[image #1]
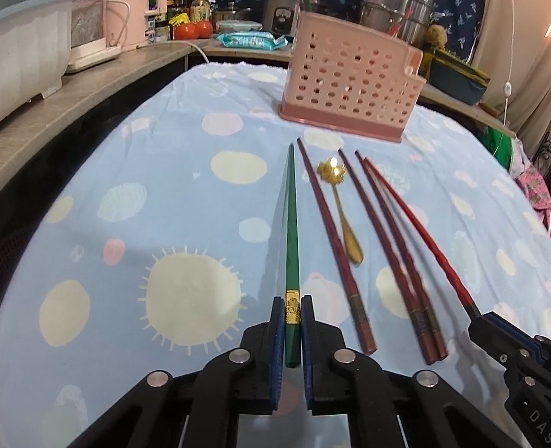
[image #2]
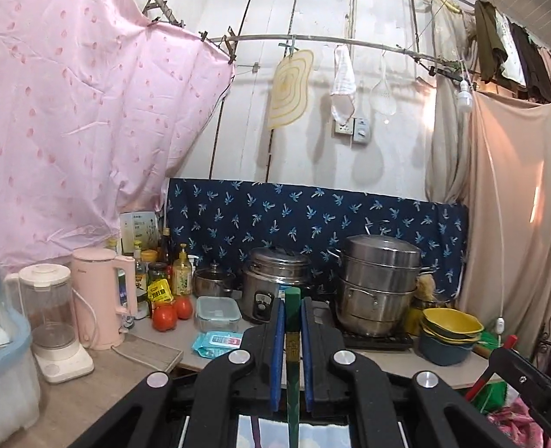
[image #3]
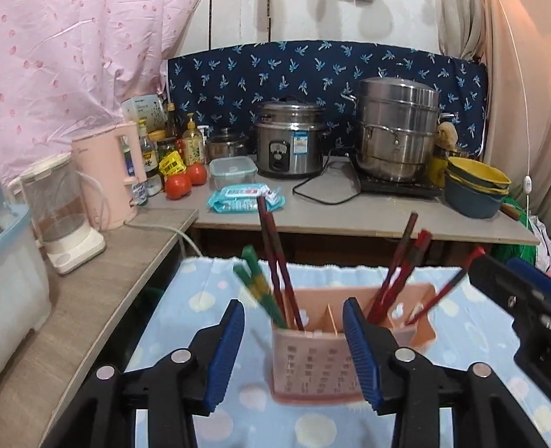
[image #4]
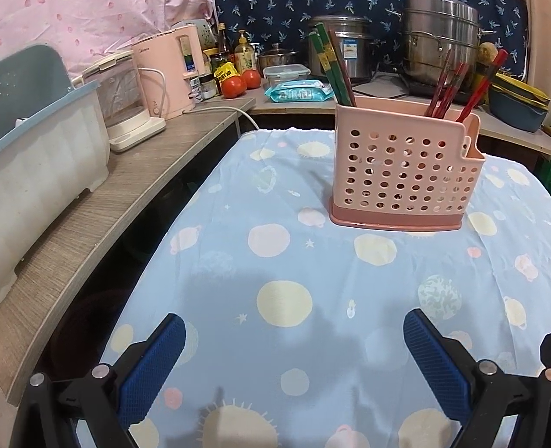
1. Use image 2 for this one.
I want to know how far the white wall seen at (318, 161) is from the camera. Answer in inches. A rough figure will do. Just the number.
49
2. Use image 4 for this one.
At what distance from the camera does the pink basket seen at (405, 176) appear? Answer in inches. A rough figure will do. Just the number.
10
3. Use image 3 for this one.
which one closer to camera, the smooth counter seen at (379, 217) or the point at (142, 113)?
smooth counter seen at (379, 217)
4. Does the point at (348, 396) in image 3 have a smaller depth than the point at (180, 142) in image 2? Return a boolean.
true
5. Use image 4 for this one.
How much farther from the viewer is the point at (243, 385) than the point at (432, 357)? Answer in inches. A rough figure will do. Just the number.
5
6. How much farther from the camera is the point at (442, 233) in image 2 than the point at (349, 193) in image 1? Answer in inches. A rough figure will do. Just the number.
31
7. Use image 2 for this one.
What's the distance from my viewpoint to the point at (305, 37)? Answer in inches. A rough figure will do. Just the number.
40
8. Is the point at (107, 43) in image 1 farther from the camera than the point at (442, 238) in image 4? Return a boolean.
true
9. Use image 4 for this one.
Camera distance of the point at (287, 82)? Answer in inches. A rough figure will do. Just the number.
29
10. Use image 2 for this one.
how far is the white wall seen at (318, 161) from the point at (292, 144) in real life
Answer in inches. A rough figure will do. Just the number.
6
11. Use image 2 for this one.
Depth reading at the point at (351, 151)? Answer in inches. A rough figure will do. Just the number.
48
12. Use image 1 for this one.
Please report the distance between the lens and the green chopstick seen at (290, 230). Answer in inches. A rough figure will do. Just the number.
7
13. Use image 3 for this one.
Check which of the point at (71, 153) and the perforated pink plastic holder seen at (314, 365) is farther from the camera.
point at (71, 153)
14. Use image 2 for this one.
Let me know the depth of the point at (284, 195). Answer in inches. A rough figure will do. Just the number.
45
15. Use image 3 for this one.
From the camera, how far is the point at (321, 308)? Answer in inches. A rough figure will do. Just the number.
11
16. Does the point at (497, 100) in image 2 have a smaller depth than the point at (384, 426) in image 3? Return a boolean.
false
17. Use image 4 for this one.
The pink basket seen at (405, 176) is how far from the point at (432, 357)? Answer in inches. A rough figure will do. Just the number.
9
